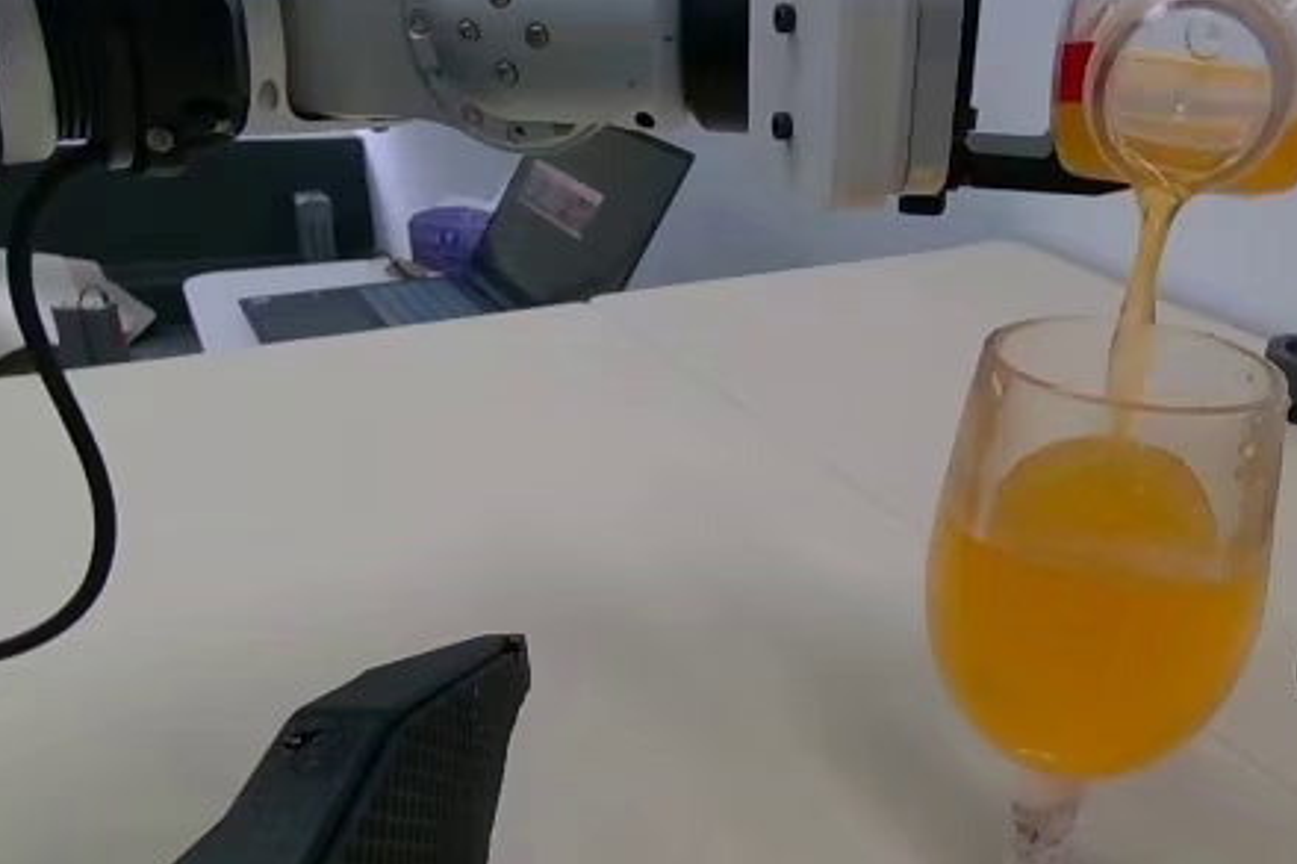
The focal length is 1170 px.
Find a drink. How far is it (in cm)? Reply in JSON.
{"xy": [1098, 605], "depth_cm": 22.8}
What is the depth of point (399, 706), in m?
0.079
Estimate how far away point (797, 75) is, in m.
0.241
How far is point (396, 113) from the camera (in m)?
0.295
